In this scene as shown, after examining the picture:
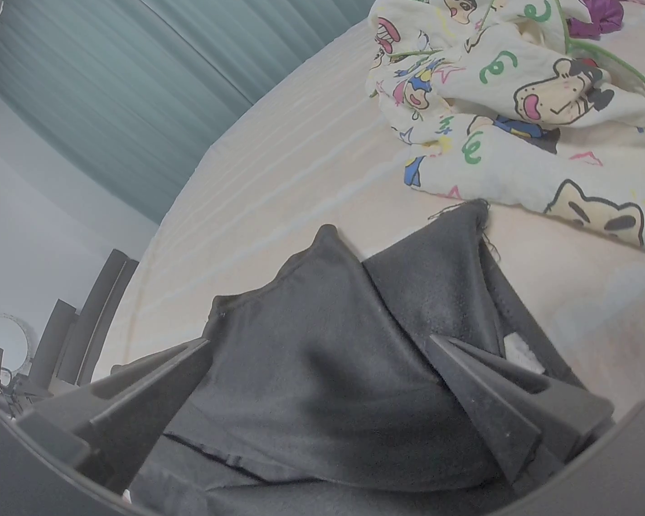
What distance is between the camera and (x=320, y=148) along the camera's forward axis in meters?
0.266

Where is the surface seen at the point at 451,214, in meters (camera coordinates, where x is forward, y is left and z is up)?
(0.105, -0.063, 0.020)

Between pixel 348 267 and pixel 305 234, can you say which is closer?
pixel 348 267

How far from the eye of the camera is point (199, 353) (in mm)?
83

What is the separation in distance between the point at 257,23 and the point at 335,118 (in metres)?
1.301

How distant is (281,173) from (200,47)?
1.448 metres

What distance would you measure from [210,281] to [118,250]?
222.4 cm

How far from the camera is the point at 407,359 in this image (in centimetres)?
9.6

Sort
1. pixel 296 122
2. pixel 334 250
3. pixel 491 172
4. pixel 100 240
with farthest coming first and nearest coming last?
pixel 100 240 → pixel 296 122 → pixel 334 250 → pixel 491 172

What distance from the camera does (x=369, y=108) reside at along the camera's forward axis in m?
0.242

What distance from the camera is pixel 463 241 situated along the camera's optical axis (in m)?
0.096

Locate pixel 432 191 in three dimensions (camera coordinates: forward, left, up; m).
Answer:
(0.132, -0.067, 0.039)

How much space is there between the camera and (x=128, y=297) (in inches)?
23.56

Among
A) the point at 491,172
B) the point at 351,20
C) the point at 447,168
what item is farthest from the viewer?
the point at 351,20

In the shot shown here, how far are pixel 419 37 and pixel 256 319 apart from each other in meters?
0.309

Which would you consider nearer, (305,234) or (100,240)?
(305,234)

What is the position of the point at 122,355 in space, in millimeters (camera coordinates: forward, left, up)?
(390, 419, -222)

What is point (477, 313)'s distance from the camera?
8.6 centimetres

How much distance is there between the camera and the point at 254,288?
0.687ft

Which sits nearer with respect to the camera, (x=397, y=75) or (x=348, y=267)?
(x=348, y=267)

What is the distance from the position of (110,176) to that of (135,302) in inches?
76.88

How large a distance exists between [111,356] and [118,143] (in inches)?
71.65

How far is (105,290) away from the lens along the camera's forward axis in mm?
1523
